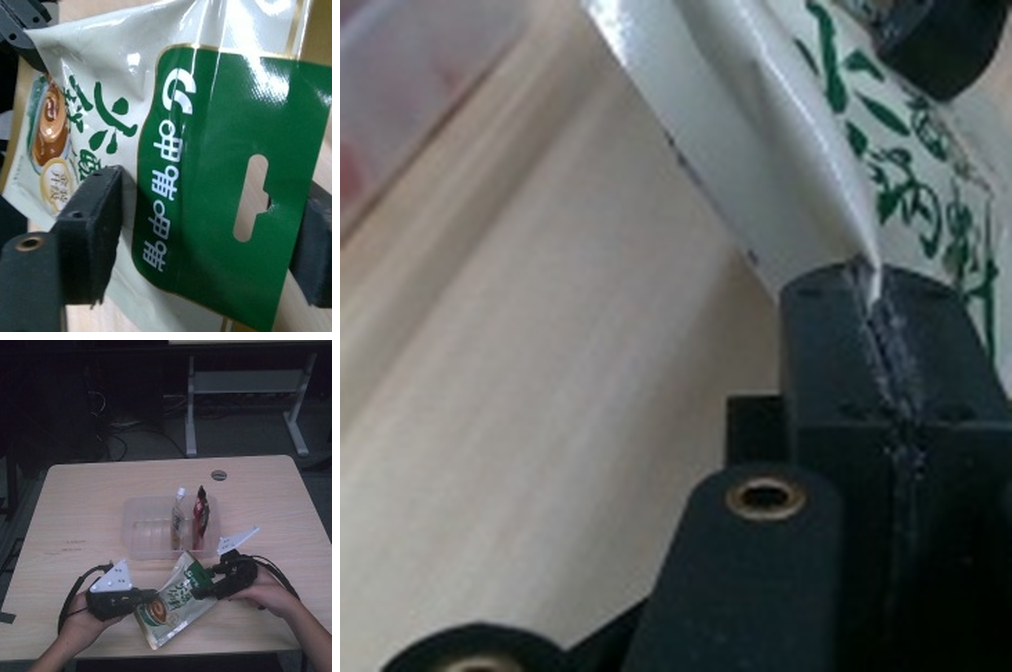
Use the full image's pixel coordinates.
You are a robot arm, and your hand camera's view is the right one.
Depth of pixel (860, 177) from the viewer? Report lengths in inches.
4.4 inches
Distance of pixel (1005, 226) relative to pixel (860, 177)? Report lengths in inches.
2.7 inches
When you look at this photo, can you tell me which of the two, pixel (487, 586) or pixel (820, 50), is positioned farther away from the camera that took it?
pixel (487, 586)
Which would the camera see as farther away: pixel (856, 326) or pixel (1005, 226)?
pixel (1005, 226)
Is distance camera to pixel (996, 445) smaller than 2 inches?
nope
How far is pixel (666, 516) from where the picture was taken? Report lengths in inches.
7.6 inches
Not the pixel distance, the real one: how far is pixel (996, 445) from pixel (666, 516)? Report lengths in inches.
4.8 inches
